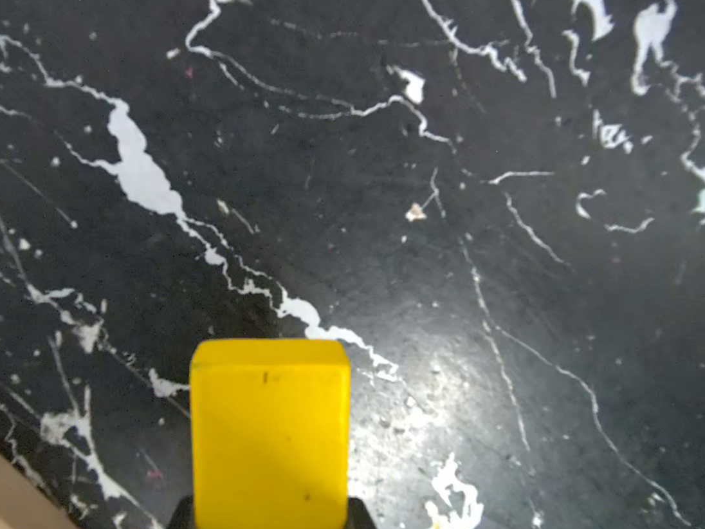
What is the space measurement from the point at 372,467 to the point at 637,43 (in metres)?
0.128

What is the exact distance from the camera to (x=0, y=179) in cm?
9.4

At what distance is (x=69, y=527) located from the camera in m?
0.104

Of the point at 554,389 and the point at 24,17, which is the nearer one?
the point at 24,17

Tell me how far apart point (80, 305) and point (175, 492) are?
0.055m

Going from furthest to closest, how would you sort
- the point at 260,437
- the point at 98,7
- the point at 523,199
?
the point at 523,199
the point at 98,7
the point at 260,437

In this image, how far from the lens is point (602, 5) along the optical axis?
126 millimetres

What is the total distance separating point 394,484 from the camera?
0.126 m

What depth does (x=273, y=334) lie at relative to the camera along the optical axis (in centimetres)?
11.4

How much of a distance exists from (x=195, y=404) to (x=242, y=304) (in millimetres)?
41

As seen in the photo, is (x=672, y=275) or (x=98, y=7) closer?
(x=98, y=7)

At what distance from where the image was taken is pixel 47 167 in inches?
3.81

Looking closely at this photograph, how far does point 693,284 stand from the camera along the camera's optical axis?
14.1 cm

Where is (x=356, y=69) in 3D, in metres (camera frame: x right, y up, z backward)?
(0.000, 0.046, -0.112)

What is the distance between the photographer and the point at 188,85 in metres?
0.103

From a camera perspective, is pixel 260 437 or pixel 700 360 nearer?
pixel 260 437

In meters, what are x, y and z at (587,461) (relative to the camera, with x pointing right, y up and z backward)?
(0.068, -0.055, -0.140)

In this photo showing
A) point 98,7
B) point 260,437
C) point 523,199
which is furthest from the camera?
point 523,199

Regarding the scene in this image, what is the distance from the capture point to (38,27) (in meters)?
0.094

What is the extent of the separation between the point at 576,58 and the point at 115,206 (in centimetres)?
12.5

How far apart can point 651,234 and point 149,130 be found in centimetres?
13.9

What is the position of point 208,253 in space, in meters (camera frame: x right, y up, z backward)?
(-0.038, 0.003, -0.108)
